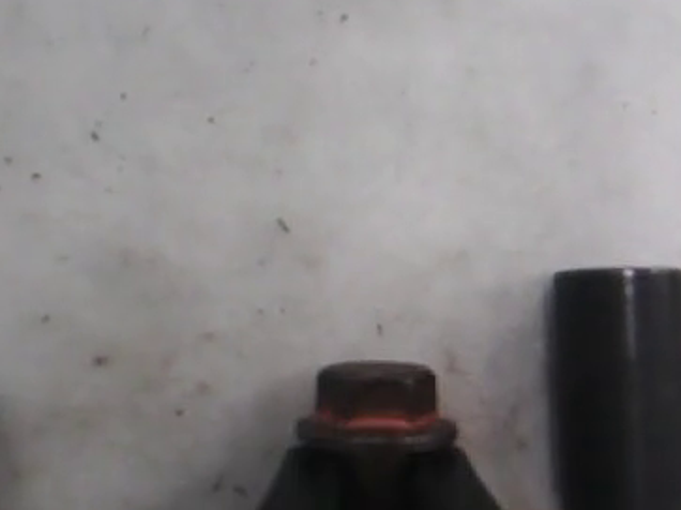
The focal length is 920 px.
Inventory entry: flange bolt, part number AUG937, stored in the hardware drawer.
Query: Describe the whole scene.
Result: A reddish-brown bolt with a flanged head is at the bottom of the view, between dark gripper-like shapes. A black cylindrical object stands out at the right edge. The background is a pale surface scattered with small dark specks and faint stains.
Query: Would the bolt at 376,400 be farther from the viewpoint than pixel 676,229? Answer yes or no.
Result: No.
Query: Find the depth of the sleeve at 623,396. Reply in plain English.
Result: Roughly 0.116 m from the viewpoint.
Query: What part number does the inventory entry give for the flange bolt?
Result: AUG937
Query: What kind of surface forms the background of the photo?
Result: It is a pale, whitish-grey surface with dark specks and smudges.
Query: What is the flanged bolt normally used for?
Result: Fastening parts together
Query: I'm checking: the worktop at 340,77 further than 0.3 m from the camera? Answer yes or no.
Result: No.
